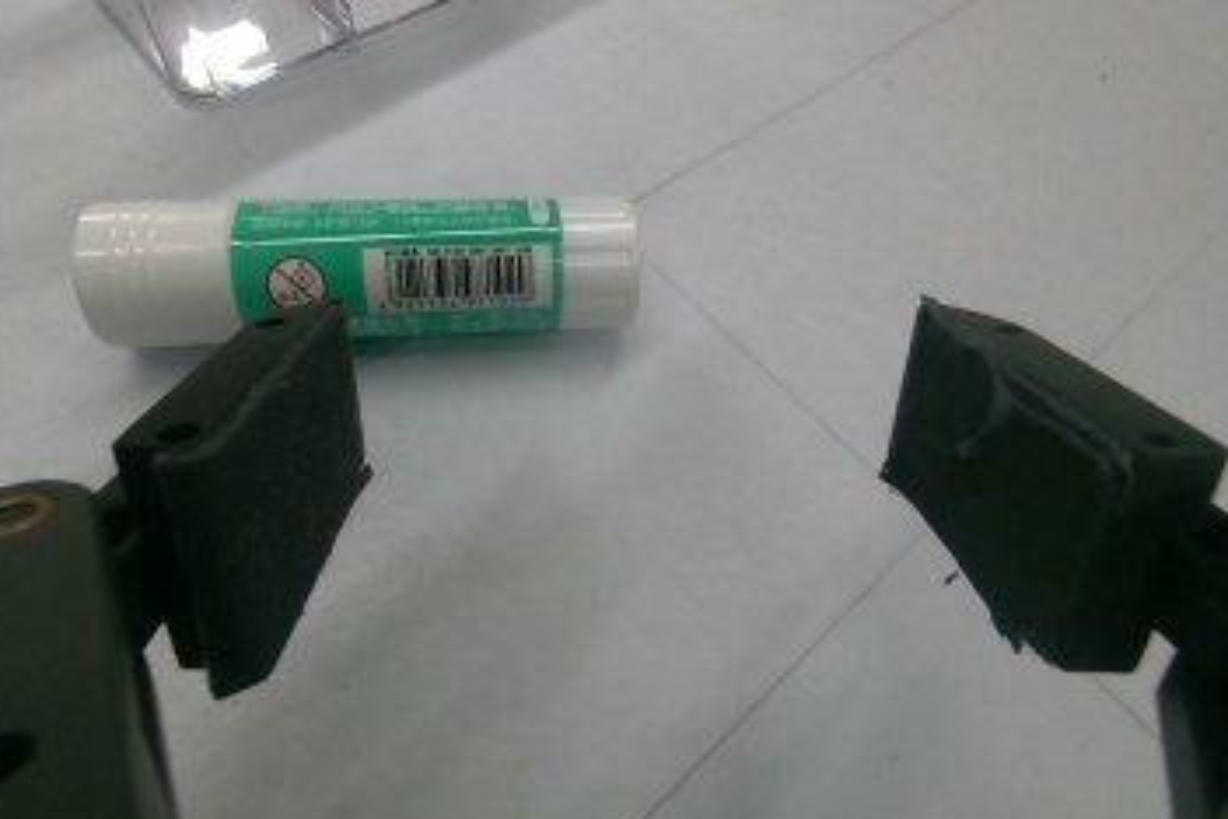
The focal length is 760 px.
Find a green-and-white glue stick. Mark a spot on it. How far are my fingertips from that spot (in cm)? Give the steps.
Where the fingertips would meet: at (611, 387), depth ~ 10.8 cm
Green-and-white glue stick: at (481, 264), depth ~ 13.4 cm
Ahead = object depth - fingertip depth = 13.4 - 10.8 = 2.6 cm
Right of the fingertips ~ -2.2 cm
Down from the fingertips ~ -2.3 cm
Total distance = sqrt(ahead**2 + right**2 + down**2) = sqrt(2.6**2 + (-2.2)**2 + (-2.3)**2) = 4.1 cm
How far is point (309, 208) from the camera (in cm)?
13.4
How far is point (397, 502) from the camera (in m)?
0.134
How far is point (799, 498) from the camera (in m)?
0.140
